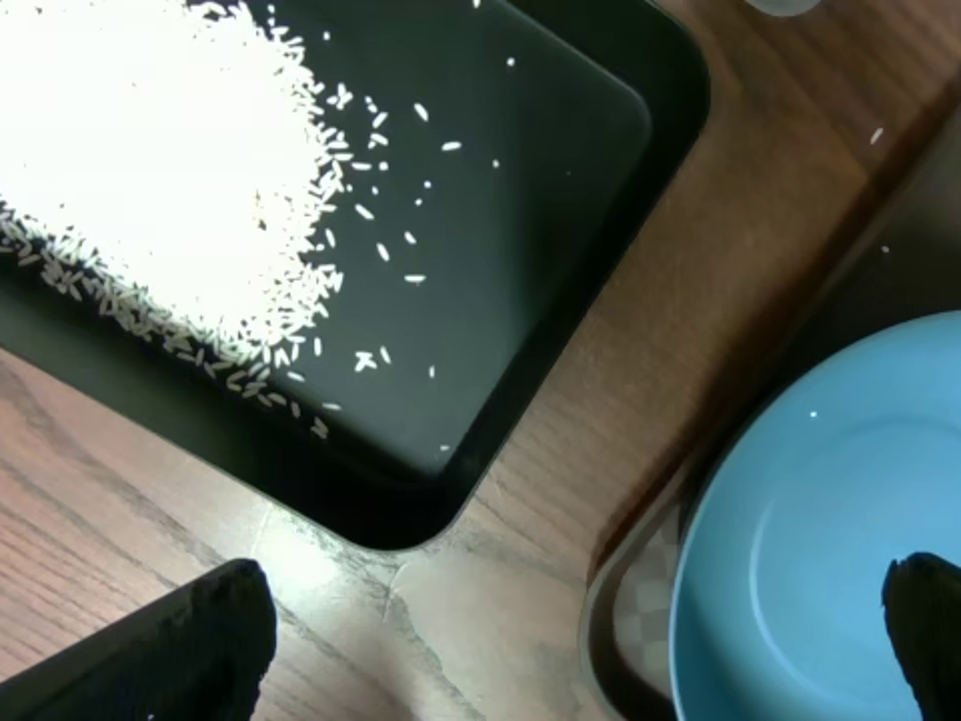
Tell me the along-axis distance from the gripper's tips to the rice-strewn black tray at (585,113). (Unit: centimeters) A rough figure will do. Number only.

17

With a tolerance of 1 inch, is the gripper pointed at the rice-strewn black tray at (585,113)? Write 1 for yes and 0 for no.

0

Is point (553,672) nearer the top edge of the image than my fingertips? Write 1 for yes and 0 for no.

0

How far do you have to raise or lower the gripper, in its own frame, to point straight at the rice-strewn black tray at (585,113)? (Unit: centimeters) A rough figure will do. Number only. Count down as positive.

-5

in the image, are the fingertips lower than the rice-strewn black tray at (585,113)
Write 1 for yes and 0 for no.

1

